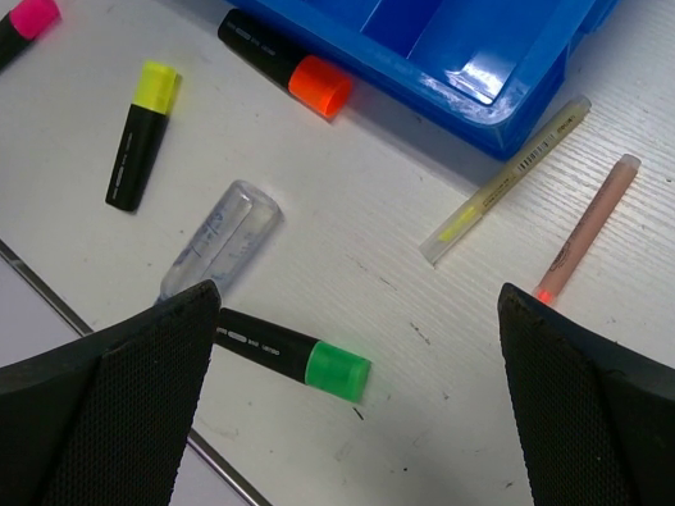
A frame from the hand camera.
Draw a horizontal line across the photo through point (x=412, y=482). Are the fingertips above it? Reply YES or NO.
YES.

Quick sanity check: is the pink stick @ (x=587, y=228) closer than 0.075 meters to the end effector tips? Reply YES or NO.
NO.

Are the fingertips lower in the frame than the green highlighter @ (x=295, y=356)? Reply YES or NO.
NO.

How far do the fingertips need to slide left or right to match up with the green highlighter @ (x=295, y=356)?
0.042 meters left.

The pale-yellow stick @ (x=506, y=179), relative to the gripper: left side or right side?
Right.

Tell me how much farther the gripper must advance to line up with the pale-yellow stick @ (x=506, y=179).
Roughly 0.114 meters.

